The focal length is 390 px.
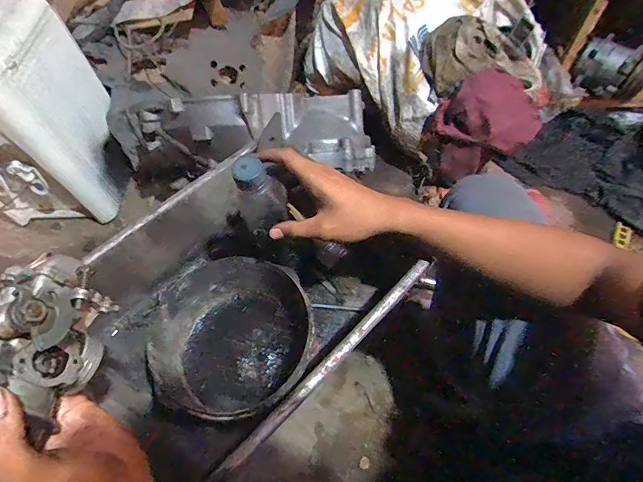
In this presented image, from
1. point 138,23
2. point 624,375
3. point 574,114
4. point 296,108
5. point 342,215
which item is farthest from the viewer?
point 574,114

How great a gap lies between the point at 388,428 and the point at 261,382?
423 mm

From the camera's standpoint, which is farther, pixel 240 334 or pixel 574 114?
pixel 574 114

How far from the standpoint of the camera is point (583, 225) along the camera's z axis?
102.7 cm

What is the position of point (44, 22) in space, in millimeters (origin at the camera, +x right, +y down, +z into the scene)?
(-607, -479, 853)

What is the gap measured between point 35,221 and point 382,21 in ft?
3.558

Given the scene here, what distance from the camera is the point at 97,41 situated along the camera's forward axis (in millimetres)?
1020

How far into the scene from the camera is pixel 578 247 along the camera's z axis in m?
0.408

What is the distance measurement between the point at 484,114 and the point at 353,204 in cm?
64.9

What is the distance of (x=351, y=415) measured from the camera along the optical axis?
2.679 feet

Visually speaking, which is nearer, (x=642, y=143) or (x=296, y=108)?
(x=296, y=108)

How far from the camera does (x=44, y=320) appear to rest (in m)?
0.215

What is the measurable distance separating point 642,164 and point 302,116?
933 millimetres

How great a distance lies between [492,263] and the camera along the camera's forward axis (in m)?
0.419

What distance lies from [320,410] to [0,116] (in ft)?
2.862

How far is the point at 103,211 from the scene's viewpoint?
3.402 feet

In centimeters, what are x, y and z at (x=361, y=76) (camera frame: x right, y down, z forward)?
(10.5, -43.5, 102.7)

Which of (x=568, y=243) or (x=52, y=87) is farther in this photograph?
(x=52, y=87)

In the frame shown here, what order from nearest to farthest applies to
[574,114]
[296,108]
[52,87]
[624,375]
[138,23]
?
[624,375] < [296,108] < [52,87] < [138,23] < [574,114]

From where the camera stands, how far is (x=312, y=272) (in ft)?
1.888

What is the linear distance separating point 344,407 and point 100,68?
1043 mm

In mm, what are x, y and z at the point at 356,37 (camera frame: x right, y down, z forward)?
(95, -559, 1071)

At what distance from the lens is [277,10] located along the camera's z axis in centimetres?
108.9
